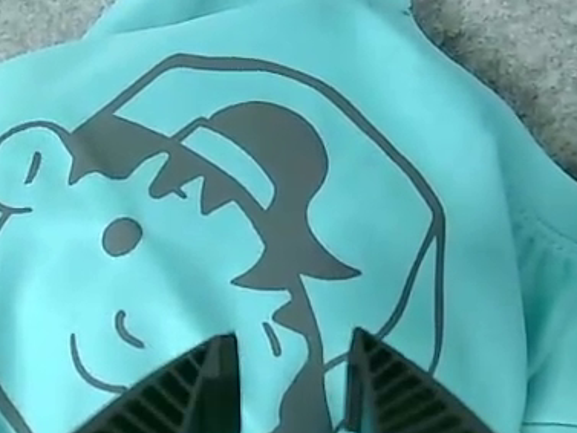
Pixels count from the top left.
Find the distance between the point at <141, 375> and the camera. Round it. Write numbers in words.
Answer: Seventeen centimetres
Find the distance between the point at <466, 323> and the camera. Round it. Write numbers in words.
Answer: Nineteen centimetres
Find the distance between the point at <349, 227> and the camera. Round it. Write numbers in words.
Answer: Nineteen centimetres
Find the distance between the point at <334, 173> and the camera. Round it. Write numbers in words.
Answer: Nineteen centimetres
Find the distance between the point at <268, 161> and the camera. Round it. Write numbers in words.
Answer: Nineteen centimetres
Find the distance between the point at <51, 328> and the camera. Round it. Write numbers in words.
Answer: Seventeen centimetres
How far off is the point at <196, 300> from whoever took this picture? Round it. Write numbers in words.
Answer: Seventeen centimetres
